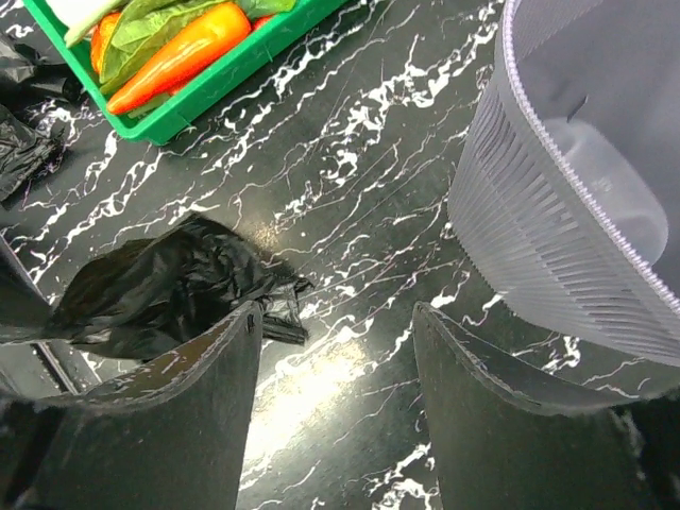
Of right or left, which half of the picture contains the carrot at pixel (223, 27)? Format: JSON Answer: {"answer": "left"}
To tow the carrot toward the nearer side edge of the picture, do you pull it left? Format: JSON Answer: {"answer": "yes"}
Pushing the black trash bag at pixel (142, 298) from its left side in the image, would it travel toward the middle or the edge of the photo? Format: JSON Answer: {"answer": "the middle"}
